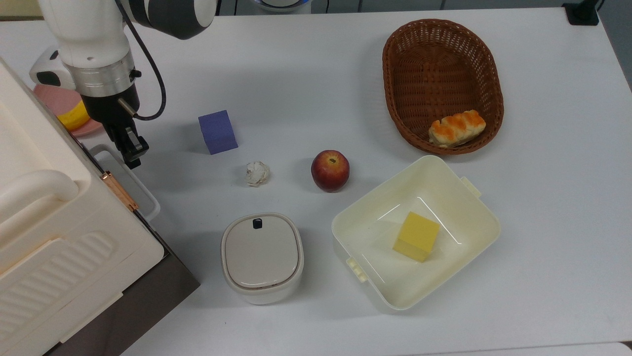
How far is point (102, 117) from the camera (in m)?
0.622
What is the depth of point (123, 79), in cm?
58.8
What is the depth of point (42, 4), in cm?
49.5
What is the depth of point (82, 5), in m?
0.492
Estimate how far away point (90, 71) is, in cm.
55.5
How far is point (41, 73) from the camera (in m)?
0.574
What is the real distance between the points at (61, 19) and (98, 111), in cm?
14.7
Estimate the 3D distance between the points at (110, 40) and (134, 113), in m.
0.128
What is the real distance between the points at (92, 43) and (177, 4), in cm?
11.2
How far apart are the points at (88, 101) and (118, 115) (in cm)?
4.2
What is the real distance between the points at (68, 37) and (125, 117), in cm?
14.4
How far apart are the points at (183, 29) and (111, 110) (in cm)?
15.6
